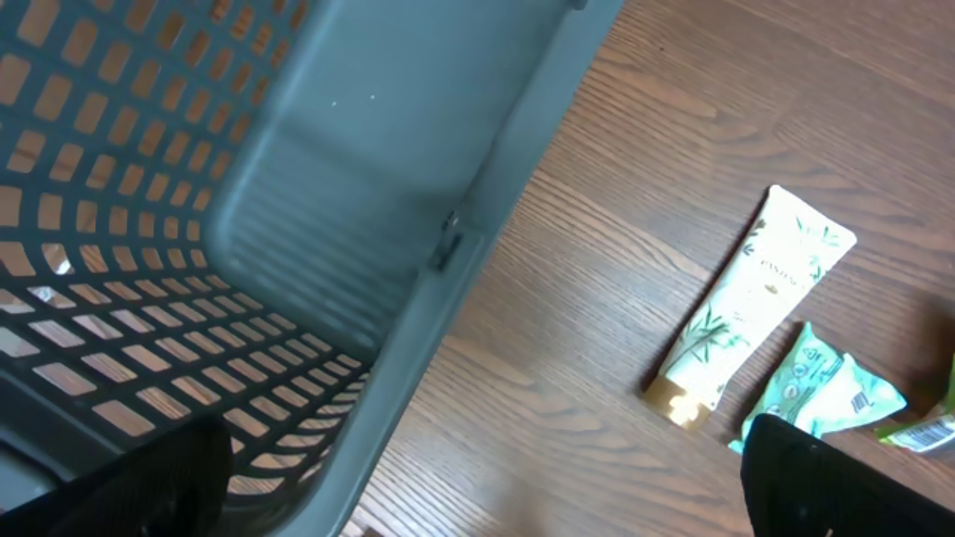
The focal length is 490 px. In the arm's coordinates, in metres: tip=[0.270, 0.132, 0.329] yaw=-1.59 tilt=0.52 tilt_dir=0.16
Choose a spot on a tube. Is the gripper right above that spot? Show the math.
Tube: at (797, 243)
Going straight down, the gripper lands at: (517, 328)
Offset right in the picture ≈ 0.224 m
Offset up in the picture ≈ 0.072 m
Picture right, in the arm's axes = (cos(yaw), sin(yaw)) = (cos(-1.59), sin(-1.59)) = (-0.019, -1.000)
Picture up, in the arm's axes = (-sin(yaw), cos(yaw)) = (1.000, -0.019)
Move = offset right · picture right + offset up · picture up = 0.224 · (-0.019, -1.000) + 0.072 · (1.000, -0.019) = (0.068, -0.225) m
Goal = tip + move = (0.270, 0.132) + (0.068, -0.225) = (0.338, -0.093) m
Distance to move = √(0.068² + (-0.225)²) = 0.235 m
Lined up (within 0.02 m)? 0.235 ≥ 0.02, so no
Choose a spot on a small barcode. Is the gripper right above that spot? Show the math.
Small barcode: at (860, 402)
Going straight down, the gripper lands at: (517, 328)
Offset right in the picture ≈ 0.260 m
Offset up in the picture ≈ -0.049 m
Picture right, in the arm's axes = (cos(yaw), sin(yaw)) = (cos(-1.59), sin(-1.59)) = (-0.019, -1.000)
Picture up, in the arm's axes = (-sin(yaw), cos(yaw)) = (1.000, -0.019)
Move = offset right · picture right + offset up · picture up = 0.260 · (-0.019, -1.000) + (-0.049) · (1.000, -0.019) = (-0.054, -0.259) m
Goal = tip + move = (0.270, 0.132) + (-0.054, -0.259) = (0.216, -0.127) m
Distance to move = √((-0.054)² + (-0.259)²) = 0.265 m
Lined up (within 0.02 m)? 0.265 ≥ 0.02, so no
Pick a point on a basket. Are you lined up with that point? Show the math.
Basket: at (270, 154)
Going straight down, the gripper lands at: (517, 328)
Offset right in the picture ≈ -0.222 m
Offset up in the picture ≈ 0.155 m
Picture right, in the arm's axes = (cos(yaw), sin(yaw)) = (cos(-1.59), sin(-1.59)) = (-0.019, -1.000)
Picture up, in the arm's axes = (-sin(yaw), cos(yaw)) = (1.000, -0.019)
Move = offset right · picture right + offset up · picture up = -0.222 · (-0.019, -1.000) + 0.155 · (1.000, -0.019) = (0.159, 0.219) m
Goal = tip + move = (0.270, 0.132) + (0.159, 0.219) = (0.429, 0.351) m
Distance to move = √(0.159² + 0.219²) = 0.271 m
Lined up (within 0.02 m)? 0.271 ≥ 0.02, so no
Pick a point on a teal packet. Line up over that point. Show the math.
Teal packet: at (827, 396)
Going straight down, the gripper lands at: (517, 328)
Offset right in the picture ≈ 0.233 m
Offset up in the picture ≈ -0.044 m
Picture right, in the arm's axes = (cos(yaw), sin(yaw)) = (cos(-1.59), sin(-1.59)) = (-0.019, -1.000)
Picture up, in the arm's axes = (-sin(yaw), cos(yaw)) = (1.000, -0.019)
Move = offset right · picture right + offset up · picture up = 0.233 · (-0.019, -1.000) + (-0.044) · (1.000, -0.019) = (-0.048, -0.232) m
Goal = tip + move = (0.270, 0.132) + (-0.048, -0.232) = (0.222, -0.100) m
Distance to move = √((-0.048)² + (-0.232)²) = 0.237 m
Lined up before moving (within 0.02 m)? 0.237 ≥ 0.02, so no
